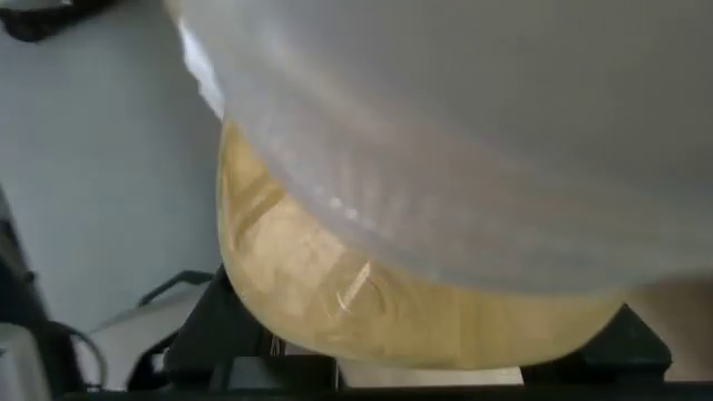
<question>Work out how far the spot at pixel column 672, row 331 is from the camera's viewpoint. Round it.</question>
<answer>Approximately 34 cm</answer>
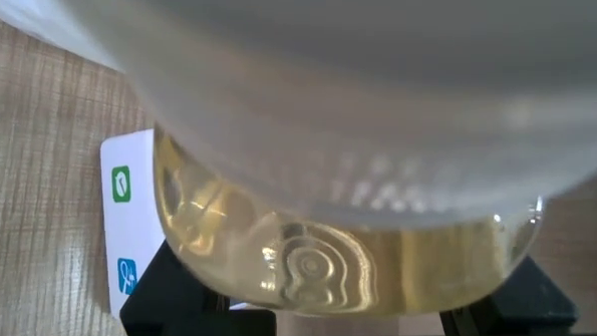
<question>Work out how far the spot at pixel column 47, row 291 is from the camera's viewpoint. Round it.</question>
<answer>Approximately 15 cm</answer>
